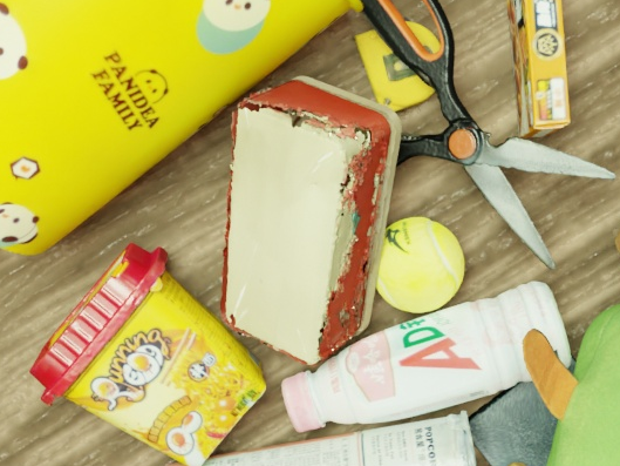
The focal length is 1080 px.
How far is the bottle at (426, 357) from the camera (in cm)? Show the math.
Opposite edges: (286, 408), (563, 322)
True size ≈ 20.1 cm
Apparent size = √((563 − 286)² + (408 − 322)²) = 290 px
Distance = focal length × true size ÷ apparent size = 1080 × 20.1 ÷ 290 = 74.9 cm
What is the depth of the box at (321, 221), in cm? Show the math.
Opposite edges: (323, 82), (286, 354)
True size ≈ 17.4 cm
Apparent size = √((323 − 286)² + (354 − 82)²) = 275 px
Distance = focal length × true size ÷ apparent size = 1080 × 17.4 ÷ 275 = 68.3 cm
